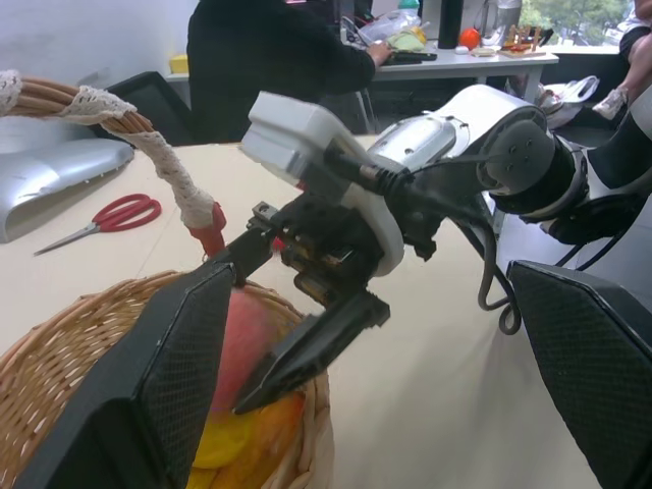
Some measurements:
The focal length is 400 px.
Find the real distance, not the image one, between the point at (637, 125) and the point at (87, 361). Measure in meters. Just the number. 0.419
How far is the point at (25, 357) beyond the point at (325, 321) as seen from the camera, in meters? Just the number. 0.079
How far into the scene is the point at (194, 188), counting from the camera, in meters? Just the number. 0.198
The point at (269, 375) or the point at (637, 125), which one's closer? point at (269, 375)
